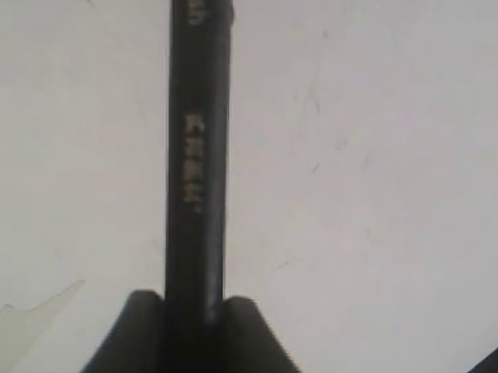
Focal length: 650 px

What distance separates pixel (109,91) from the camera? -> about 222 mm
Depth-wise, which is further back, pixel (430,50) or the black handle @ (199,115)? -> pixel (430,50)
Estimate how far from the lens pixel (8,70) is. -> about 211 mm
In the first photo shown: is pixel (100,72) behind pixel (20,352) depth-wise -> no
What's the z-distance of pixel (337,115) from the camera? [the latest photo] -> about 249 mm
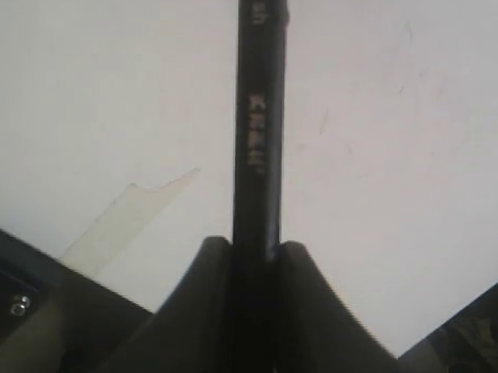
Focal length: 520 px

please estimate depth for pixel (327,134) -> about 255 mm
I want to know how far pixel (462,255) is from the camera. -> about 316 mm
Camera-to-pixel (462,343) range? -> about 763 mm
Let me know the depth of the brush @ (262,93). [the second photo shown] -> about 99 mm
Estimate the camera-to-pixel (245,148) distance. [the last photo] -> about 101 mm
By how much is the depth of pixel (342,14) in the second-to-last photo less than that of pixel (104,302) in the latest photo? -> 53 mm
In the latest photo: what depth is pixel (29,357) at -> about 288 mm
